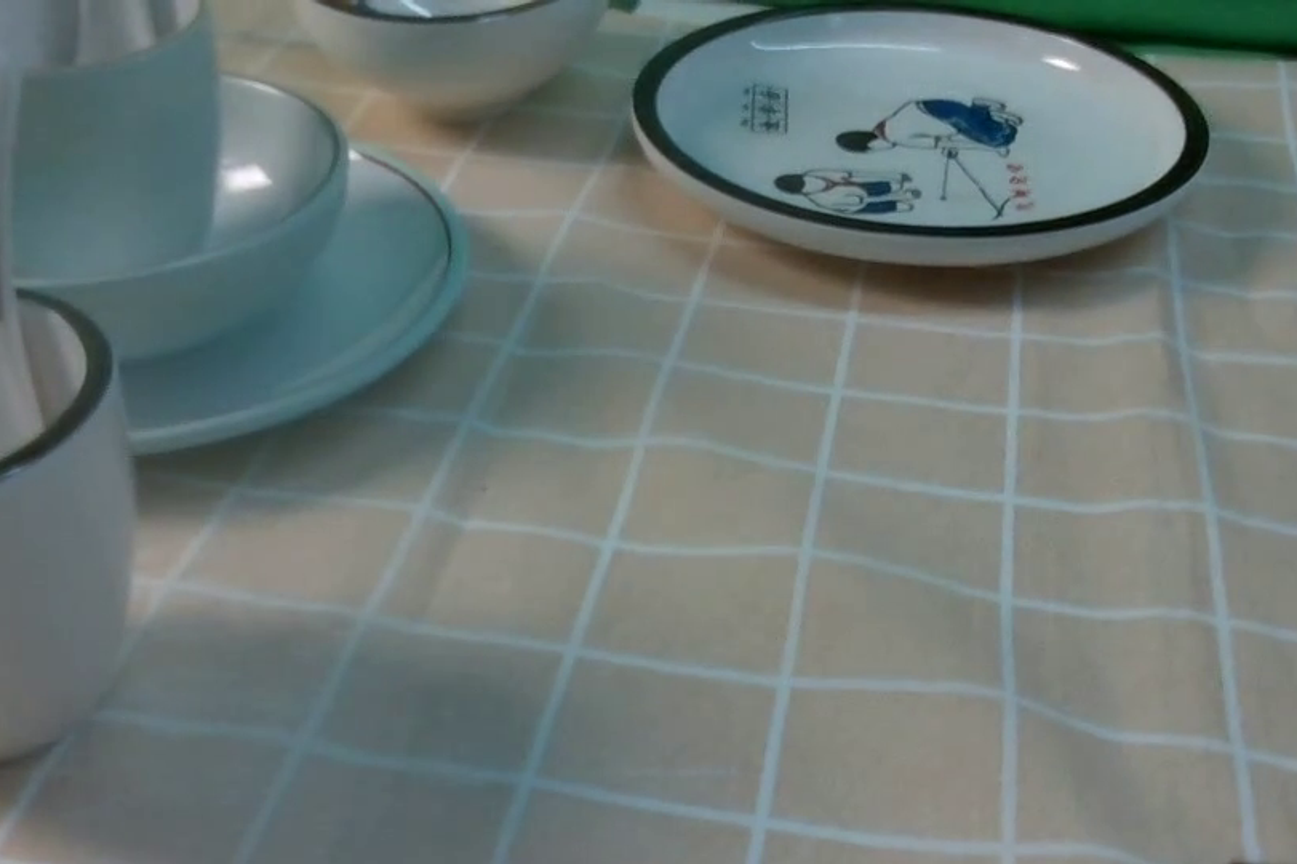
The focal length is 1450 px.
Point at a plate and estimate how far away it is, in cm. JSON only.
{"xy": [893, 133], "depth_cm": 51.7}
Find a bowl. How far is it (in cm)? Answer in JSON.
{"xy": [168, 306], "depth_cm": 35.3}
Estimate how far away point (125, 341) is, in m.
0.357
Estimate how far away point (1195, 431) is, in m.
0.394
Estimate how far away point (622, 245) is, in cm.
46.4
